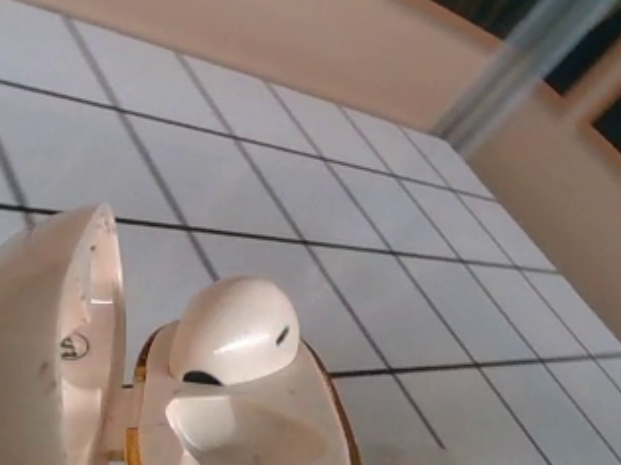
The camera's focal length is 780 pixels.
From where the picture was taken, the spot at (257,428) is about 7.9cm away.
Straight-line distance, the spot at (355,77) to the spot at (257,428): 74.5cm.
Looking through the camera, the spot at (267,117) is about 61.1cm away.
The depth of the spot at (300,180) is 56.1cm.
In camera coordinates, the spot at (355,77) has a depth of 80.2cm.
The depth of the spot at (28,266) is 7.3cm.
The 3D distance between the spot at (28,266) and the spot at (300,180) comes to 49.0cm.
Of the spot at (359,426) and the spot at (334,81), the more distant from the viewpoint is the spot at (334,81).
